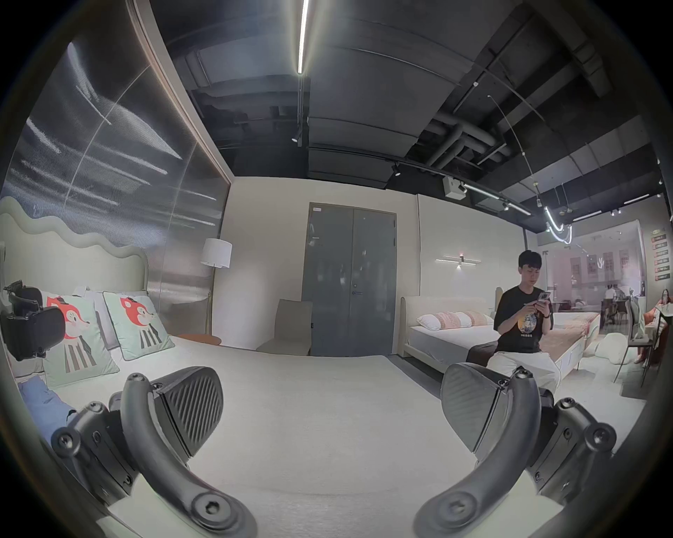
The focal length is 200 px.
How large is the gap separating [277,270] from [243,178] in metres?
1.731

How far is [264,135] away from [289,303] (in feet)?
10.321

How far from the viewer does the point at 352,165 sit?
272.1 cm

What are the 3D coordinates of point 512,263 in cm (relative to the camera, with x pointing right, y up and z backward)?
(415.6, 14.6, -351.3)

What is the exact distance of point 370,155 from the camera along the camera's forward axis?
2379 millimetres

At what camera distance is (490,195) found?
263.5 cm

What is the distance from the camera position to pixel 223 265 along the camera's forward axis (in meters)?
2.091

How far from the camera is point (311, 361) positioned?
1.176 m

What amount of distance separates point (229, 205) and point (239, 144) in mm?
1323

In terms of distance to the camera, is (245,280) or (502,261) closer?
(245,280)

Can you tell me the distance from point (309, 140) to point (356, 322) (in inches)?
103.62

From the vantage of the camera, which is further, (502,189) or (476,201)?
(476,201)

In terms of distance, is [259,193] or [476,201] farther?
[476,201]

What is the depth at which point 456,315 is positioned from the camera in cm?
262.8

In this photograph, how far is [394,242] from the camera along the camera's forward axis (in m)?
3.162

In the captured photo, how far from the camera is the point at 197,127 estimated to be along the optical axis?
4.998ft

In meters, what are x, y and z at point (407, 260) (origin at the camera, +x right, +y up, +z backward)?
(1.164, 0.166, -3.156)
